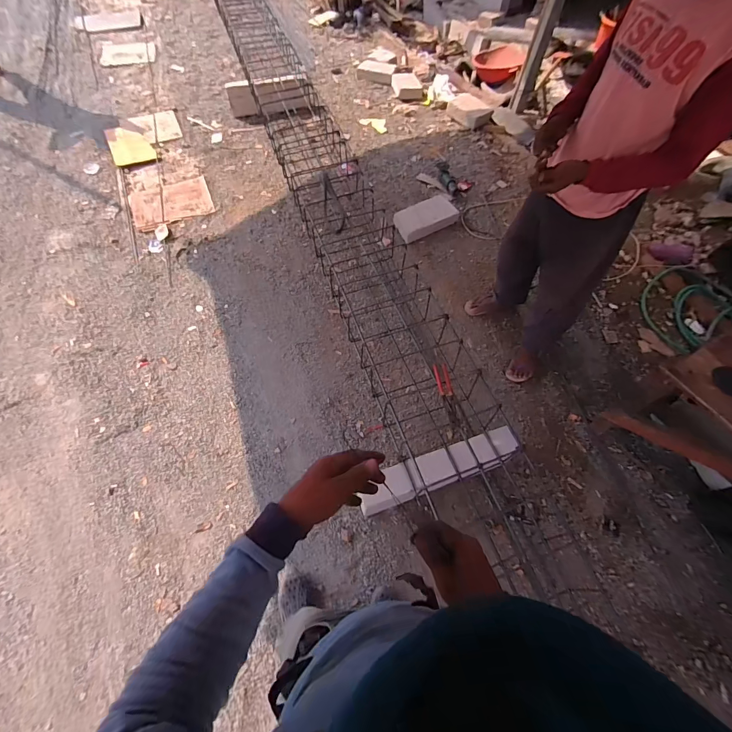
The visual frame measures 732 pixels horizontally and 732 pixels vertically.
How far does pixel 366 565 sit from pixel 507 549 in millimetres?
497

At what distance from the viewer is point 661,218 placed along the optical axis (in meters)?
2.214

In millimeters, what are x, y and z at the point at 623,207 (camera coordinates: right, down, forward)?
(705, -433, 1002)

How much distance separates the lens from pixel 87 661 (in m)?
1.123

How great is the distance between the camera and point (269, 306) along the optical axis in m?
1.797

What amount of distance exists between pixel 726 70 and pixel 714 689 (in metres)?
1.690

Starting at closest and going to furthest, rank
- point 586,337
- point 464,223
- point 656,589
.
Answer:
point 656,589
point 586,337
point 464,223

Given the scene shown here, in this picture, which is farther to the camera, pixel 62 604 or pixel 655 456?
pixel 655 456

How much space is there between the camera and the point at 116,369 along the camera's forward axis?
5.264 ft

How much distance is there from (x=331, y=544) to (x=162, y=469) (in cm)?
70.6

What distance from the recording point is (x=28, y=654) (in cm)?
111.5

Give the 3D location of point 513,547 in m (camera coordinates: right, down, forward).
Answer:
(0.523, 0.642, 1.293)

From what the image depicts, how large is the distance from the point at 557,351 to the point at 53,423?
7.055 ft

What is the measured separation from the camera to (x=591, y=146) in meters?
0.940

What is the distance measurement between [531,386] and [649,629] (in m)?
0.902

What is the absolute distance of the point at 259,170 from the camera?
2.312 meters

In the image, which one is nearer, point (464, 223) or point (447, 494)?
point (447, 494)

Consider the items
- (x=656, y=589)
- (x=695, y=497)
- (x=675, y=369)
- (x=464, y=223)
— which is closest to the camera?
(x=675, y=369)

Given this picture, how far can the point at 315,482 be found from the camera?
42.2 centimetres

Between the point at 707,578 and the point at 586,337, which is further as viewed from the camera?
the point at 586,337

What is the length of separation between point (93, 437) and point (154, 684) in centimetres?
146.8

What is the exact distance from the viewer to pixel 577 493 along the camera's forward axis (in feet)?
4.659

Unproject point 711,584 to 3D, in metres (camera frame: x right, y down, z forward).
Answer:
(1.216, 0.769, 1.287)
